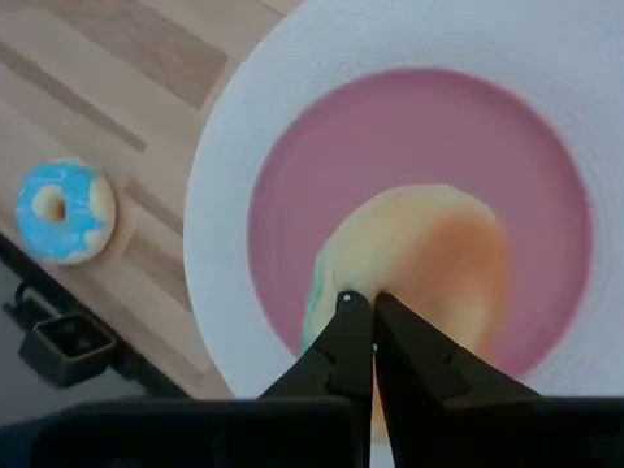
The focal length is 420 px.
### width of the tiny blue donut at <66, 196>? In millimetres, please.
80

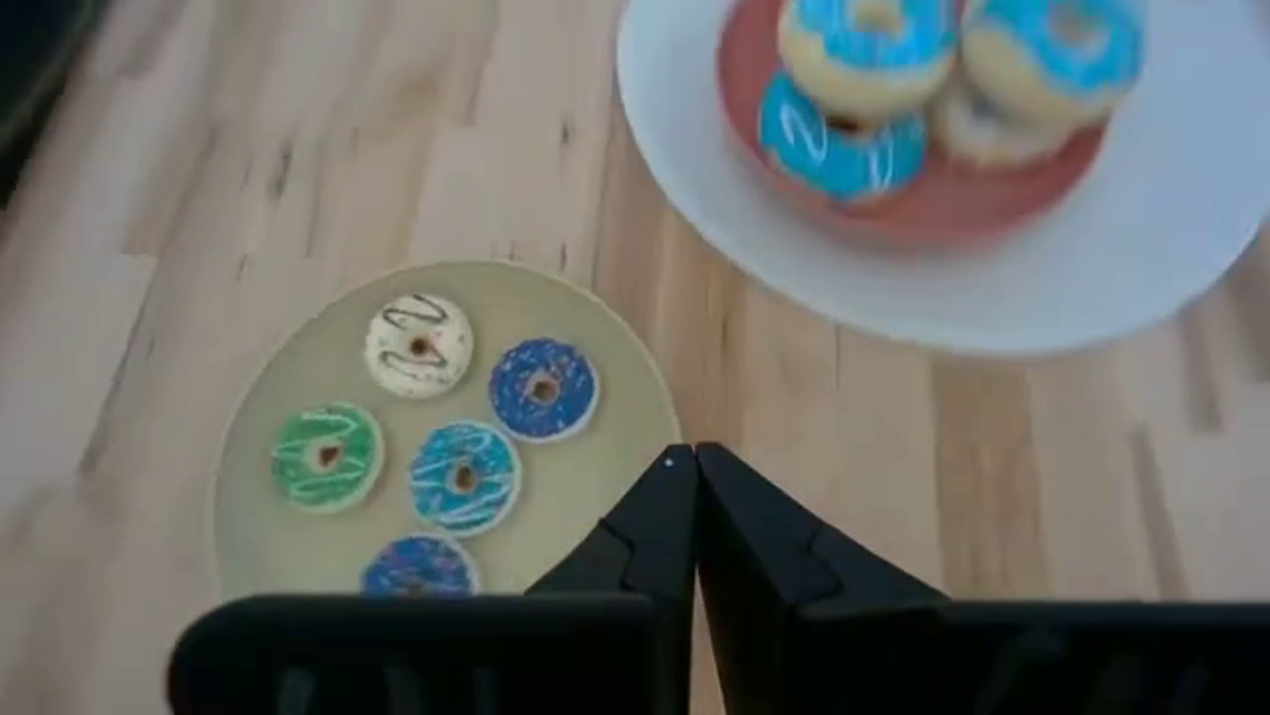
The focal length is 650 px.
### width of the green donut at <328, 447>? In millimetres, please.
47

